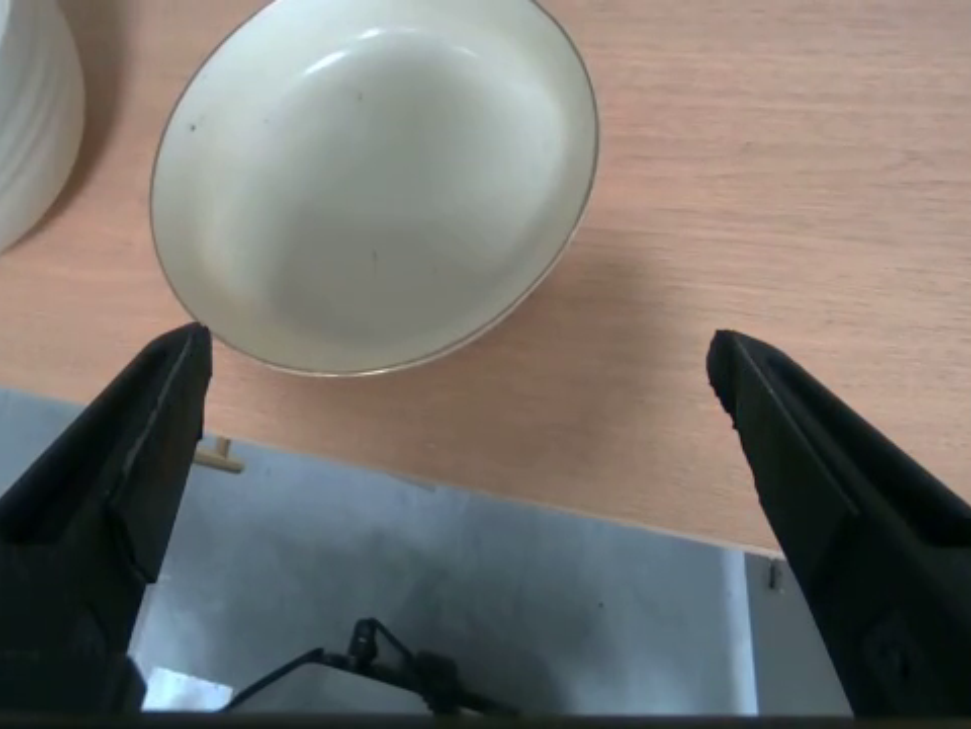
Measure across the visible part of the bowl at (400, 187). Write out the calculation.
Real size ~ 15.6 cm
Opposite edges: (152, 187), (589, 187)
Size in pixels = 589 - 152 = 437 px
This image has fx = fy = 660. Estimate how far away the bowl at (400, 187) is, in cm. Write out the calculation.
Distance from the camera = focal length * real size / size in pixels = 660 * 15.6 / 437 = 23.6 cm
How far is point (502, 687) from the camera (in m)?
0.86
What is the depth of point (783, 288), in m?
0.22
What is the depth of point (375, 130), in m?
0.26
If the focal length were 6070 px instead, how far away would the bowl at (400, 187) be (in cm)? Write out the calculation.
Distance from the camera = focal length * real size / size in pixels = 6070 * 15.6 / 437 = 216.7 cm
